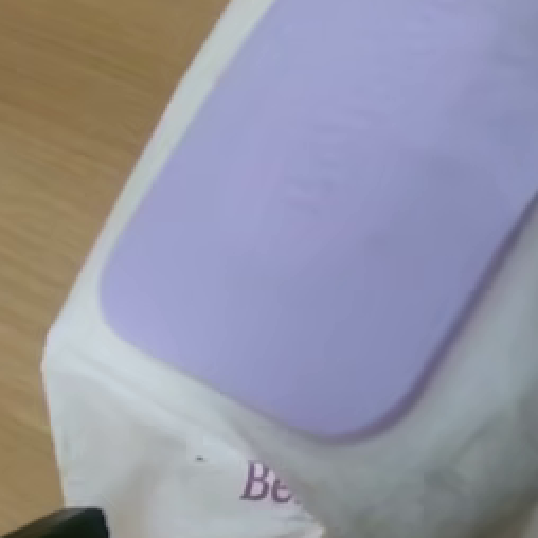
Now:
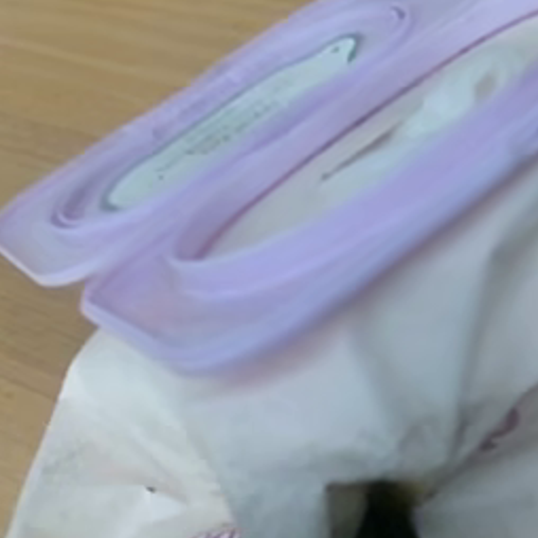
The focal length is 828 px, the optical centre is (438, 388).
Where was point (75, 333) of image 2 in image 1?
hidden
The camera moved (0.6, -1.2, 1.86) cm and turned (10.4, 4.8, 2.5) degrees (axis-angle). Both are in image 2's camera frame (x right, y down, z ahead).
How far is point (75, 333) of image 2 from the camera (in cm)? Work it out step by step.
In image 1: hidden, so can't triangulate
Depth ≈ 22.9 cm
